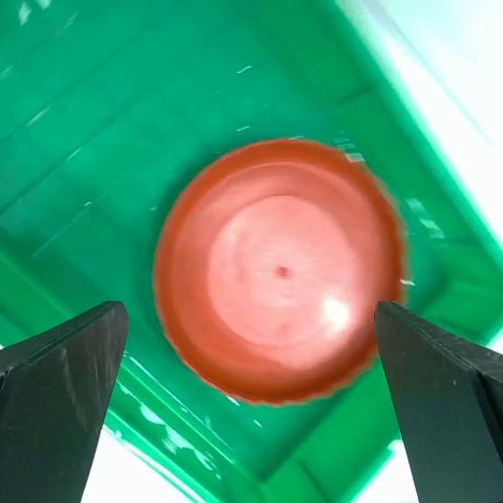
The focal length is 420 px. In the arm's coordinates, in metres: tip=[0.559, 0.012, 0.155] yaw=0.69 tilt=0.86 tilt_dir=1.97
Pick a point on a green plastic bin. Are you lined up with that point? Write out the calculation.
Green plastic bin: at (72, 113)
Where the gripper would land, going straight down: (194, 276)
Offset right in the picture: about -0.069 m
Offset up in the picture: about 0.100 m
Picture right, in the arm's axes = (cos(yaw), sin(yaw)) = (cos(0.69), sin(0.69)) = (0.771, 0.637)
Picture up, in the arm's axes = (-sin(yaw), cos(yaw)) = (-0.637, 0.771)
Move = offset right * picture right + offset up * picture up = -0.069 * (0.771, 0.637) + 0.100 * (-0.637, 0.771) = (-0.117, 0.033) m
Target = tip + move = (0.559, 0.012) + (-0.117, 0.033) = (0.442, 0.045) m
Length of the move = sqrt((-0.117)^2 + 0.033^2) = 0.122 m
Lined up (within 0.02 m)? 0.122 >= 0.02, so no
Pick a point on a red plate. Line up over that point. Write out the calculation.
Red plate: at (279, 249)
Where the gripper would land, going straight down: (194, 276)
Offset right in the picture: about 0.059 m
Offset up in the picture: about 0.016 m
Picture right, in the arm's axes = (cos(yaw), sin(yaw)) = (cos(0.69), sin(0.69)) = (0.771, 0.637)
Picture up, in the arm's axes = (-sin(yaw), cos(yaw)) = (-0.637, 0.771)
Move = offset right * picture right + offset up * picture up = 0.059 * (0.771, 0.637) + 0.016 * (-0.637, 0.771) = (0.035, 0.050) m
Target = tip + move = (0.559, 0.012) + (0.035, 0.050) = (0.594, 0.062) m
Length of the move = sqrt(0.035^2 + 0.050^2) = 0.061 m
Already lined up (within 0.02 m)? 0.061 >= 0.02, so no
